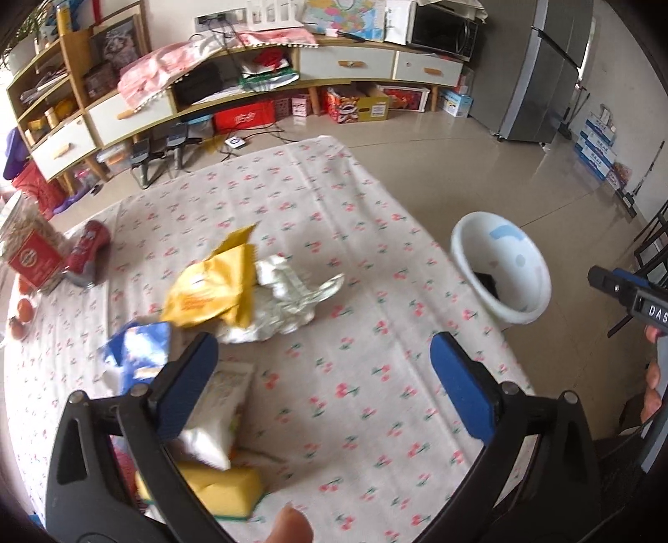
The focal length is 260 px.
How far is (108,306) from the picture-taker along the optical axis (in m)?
0.226

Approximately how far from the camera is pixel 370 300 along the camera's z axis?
0.823 ft

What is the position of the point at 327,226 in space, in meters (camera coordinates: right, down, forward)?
(0.005, -0.043, 0.302)

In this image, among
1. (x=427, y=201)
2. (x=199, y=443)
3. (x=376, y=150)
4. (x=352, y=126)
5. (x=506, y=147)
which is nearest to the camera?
(x=199, y=443)

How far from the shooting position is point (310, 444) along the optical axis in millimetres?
175

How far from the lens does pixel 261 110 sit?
1014mm

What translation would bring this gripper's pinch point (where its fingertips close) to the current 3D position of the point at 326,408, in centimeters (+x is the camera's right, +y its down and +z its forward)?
(0.3, 8.9, 6.3)

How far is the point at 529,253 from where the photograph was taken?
0.329 meters

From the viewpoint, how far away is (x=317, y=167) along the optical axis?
0.363 meters

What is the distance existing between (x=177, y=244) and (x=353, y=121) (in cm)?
109.3

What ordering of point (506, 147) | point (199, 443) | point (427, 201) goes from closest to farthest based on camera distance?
point (199, 443), point (427, 201), point (506, 147)

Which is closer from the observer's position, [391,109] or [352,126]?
[352,126]

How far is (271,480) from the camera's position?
154mm

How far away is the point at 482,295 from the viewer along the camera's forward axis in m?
0.263

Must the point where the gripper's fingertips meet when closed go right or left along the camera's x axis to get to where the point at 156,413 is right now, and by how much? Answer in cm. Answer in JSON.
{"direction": "left", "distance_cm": 5.1}

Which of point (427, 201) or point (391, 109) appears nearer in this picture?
point (427, 201)

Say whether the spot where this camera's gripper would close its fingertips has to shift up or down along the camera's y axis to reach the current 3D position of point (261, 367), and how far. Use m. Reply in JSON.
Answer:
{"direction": "down", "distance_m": 0.059}

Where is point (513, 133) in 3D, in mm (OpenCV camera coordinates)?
(1165, -789, 1097)

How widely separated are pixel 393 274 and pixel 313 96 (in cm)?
111.2

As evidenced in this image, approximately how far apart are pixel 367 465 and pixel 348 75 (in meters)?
1.301

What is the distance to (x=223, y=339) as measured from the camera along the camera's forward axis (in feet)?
0.651

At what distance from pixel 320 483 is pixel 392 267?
0.746 feet

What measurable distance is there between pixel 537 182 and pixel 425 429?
4.812 ft

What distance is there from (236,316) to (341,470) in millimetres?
157

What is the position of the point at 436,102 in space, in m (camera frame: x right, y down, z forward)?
(0.689, -0.977, 1.236)

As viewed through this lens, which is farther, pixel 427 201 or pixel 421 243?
pixel 427 201

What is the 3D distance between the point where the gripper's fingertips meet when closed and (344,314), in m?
0.115
